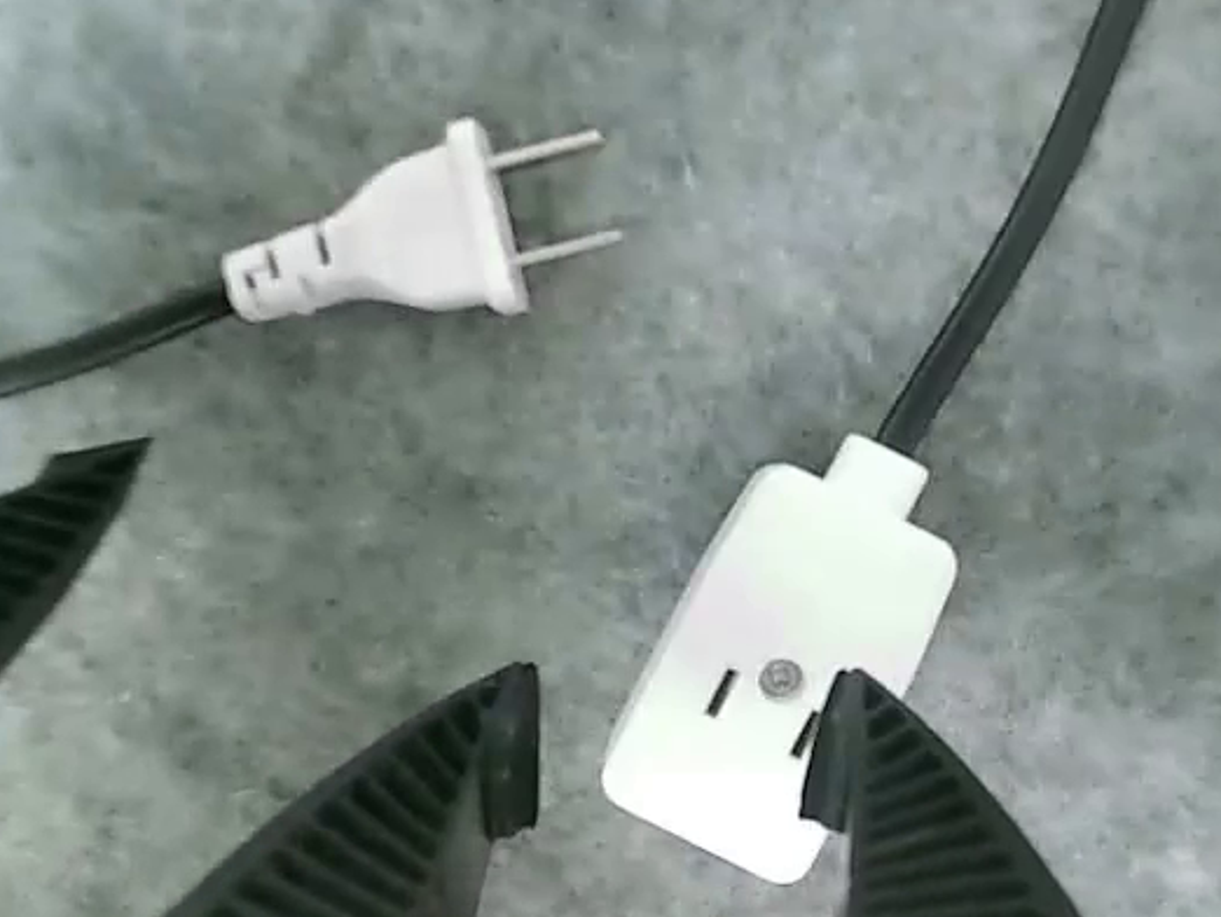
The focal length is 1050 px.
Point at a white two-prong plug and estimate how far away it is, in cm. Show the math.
Pixel: (422, 239)
Endpoints: (420, 154), (423, 308)
Apparent span = √((423 − 420)² + (308 − 154)²) = 154 px
Physical span ≈ 1.9 cm
Depth = focal length × physical span ÷ apparent span = 1050 × 1.9 ÷ 154 = 13.0 cm
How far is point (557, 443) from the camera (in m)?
0.151
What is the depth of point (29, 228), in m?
0.152
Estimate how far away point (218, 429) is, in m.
0.155
